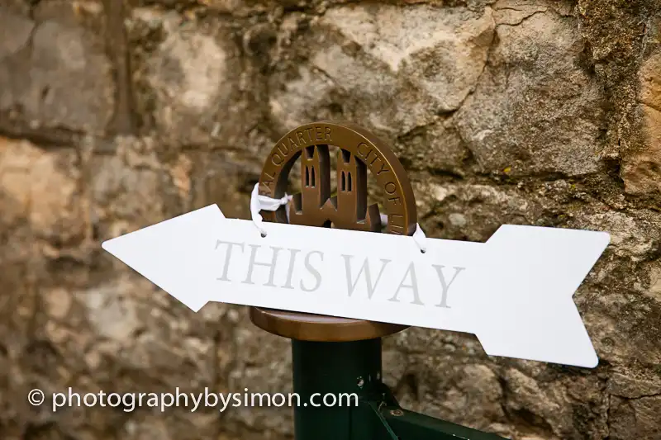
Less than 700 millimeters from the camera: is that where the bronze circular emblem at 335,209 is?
nope
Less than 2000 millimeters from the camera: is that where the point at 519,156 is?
yep
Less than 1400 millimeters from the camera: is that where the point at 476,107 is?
yep
